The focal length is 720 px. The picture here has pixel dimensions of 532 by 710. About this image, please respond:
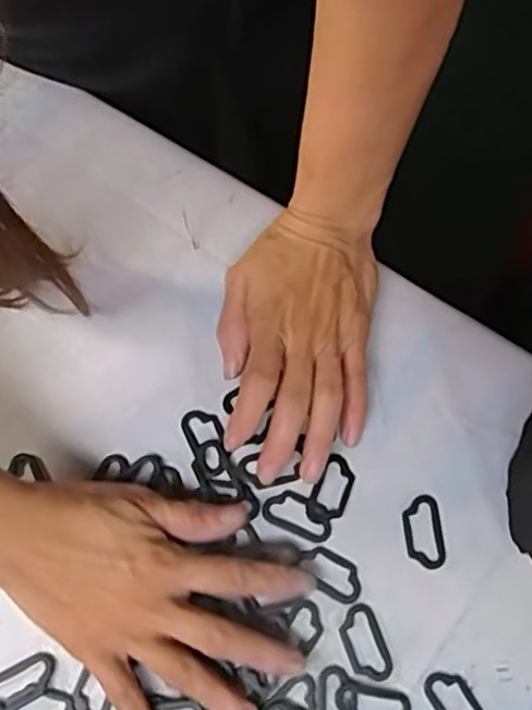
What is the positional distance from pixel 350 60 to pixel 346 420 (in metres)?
0.181

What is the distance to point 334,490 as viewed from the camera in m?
0.391

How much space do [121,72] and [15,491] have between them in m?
0.291

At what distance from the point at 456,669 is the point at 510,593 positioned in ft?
0.159

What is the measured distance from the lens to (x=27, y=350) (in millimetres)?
425

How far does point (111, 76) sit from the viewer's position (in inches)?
19.32

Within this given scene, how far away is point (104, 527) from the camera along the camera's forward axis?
0.346 meters

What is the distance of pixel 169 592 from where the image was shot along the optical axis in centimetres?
34.7

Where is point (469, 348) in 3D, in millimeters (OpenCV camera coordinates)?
(119, -4, 410)

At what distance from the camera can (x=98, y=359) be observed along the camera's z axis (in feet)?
1.376

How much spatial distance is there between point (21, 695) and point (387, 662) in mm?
187

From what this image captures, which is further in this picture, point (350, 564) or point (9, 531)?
point (350, 564)

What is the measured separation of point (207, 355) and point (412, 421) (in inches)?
4.86

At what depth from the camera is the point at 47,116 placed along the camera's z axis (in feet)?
1.524

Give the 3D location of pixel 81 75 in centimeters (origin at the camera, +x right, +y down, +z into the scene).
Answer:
(-11.6, -17.7, 47.2)

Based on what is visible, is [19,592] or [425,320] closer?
[19,592]

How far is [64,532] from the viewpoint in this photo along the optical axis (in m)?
0.341

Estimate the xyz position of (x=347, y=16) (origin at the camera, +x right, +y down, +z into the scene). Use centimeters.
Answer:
(3.5, -14.2, 30.5)

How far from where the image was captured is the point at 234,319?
0.403 meters

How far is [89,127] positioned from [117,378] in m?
0.166
